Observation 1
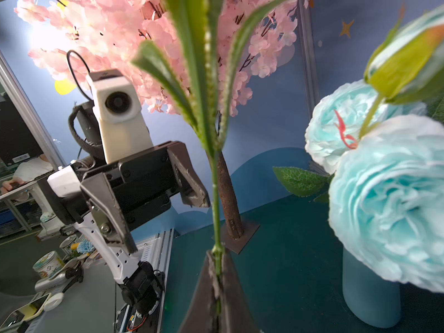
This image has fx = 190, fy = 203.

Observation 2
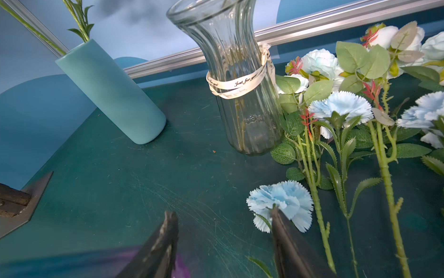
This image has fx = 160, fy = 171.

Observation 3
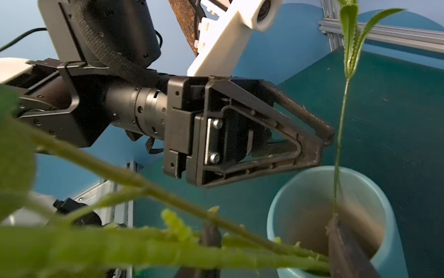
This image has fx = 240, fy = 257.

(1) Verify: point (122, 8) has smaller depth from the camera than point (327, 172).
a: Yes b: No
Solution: b
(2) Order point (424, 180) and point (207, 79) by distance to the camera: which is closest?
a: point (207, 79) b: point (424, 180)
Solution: a
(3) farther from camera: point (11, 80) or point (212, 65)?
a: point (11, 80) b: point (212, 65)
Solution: a
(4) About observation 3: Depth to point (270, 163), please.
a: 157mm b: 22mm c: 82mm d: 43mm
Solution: a
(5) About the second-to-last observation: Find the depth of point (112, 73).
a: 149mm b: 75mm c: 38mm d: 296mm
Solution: d
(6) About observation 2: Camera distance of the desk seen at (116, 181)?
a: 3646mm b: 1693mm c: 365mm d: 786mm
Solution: c
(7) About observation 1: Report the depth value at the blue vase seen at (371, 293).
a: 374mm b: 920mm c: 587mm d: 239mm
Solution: a
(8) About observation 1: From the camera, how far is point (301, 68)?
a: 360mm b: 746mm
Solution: b
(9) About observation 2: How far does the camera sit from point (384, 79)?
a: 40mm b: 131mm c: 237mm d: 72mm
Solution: c
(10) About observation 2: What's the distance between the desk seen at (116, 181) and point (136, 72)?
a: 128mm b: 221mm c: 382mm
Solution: c
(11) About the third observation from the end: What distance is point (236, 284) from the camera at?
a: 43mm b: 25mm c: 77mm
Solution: c
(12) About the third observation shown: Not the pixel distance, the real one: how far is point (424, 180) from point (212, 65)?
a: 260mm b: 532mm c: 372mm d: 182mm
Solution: c
